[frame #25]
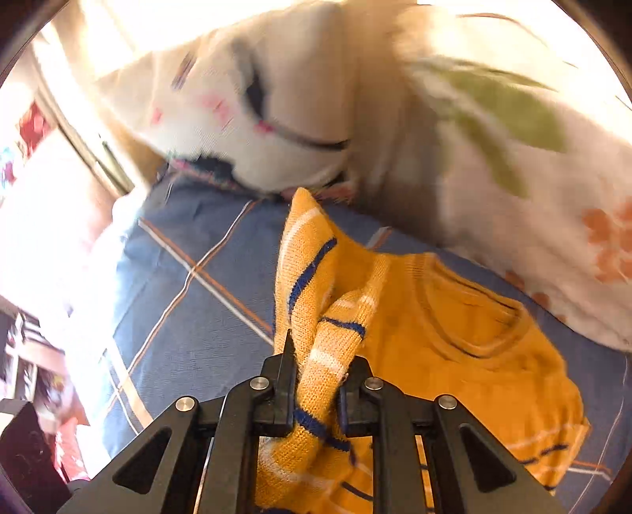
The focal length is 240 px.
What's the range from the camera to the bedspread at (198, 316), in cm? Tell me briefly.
Looks like 29.0 centimetres.

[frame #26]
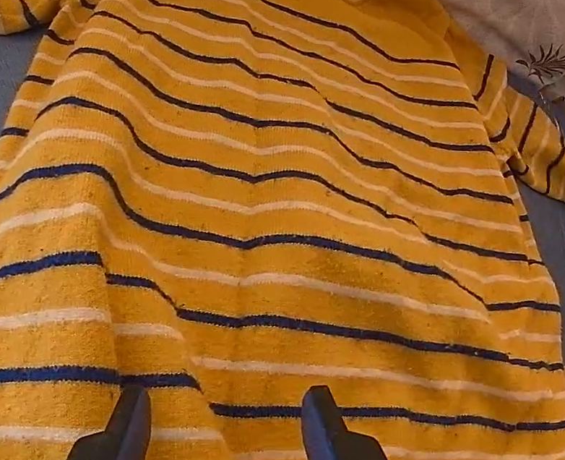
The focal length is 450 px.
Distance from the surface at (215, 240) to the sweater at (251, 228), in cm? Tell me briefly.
Best guess: 1.9 centimetres.

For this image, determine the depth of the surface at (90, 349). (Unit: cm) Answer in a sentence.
The surface at (90, 349) sits about 13.1 centimetres away.

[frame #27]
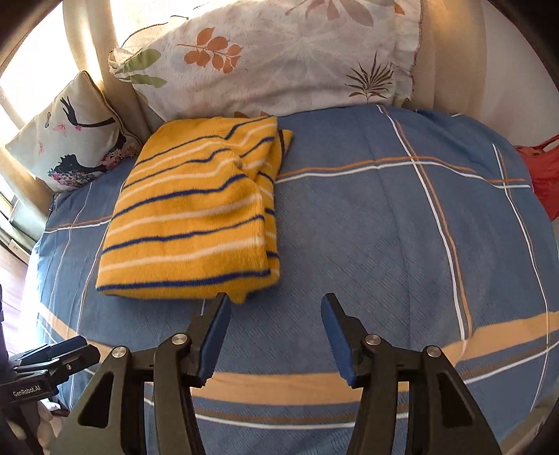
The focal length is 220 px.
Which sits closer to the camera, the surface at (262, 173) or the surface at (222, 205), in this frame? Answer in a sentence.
The surface at (222, 205) is nearer the lens.

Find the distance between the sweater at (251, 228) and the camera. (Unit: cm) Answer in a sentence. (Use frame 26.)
The sweater at (251, 228) sits about 21.4 centimetres away.

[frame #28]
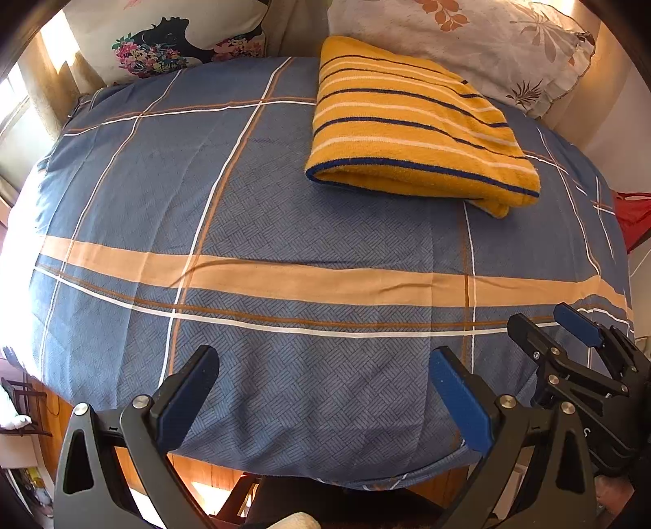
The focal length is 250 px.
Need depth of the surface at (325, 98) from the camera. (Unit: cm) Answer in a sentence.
The surface at (325, 98) sits about 17.8 centimetres away.

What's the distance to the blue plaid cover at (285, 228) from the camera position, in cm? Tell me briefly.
Looks like 17.5 centimetres.

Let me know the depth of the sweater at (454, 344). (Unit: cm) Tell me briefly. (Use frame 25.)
Estimated at 19.0 centimetres.

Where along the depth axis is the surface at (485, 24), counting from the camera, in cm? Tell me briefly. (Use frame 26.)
Estimated at 40.9 centimetres.

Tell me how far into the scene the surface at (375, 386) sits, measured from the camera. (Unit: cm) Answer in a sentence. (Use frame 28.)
I'd say 14.1 centimetres.

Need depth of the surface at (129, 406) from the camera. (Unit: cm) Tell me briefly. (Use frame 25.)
Roughly 24.3 centimetres from the viewpoint.

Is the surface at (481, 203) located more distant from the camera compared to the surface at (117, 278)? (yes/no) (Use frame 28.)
Yes

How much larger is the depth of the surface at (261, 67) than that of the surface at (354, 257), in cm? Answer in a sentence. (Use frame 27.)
The surface at (261, 67) is farther by 5.2 centimetres.

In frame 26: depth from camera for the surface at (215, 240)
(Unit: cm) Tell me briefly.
Roughly 20.6 centimetres from the viewpoint.

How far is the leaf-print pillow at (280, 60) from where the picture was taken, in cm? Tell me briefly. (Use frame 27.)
About 21.0 centimetres.

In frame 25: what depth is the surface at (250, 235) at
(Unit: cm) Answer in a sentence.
Its depth is about 33.0 centimetres.

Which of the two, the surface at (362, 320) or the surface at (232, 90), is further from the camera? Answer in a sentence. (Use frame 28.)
The farther one is the surface at (232, 90).

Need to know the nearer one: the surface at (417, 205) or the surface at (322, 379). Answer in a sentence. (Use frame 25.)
It's the surface at (322, 379).

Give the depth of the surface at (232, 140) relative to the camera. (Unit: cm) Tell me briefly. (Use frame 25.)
Around 20.8 centimetres.

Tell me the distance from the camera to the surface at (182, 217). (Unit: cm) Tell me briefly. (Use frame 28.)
Approximately 17.5 centimetres.

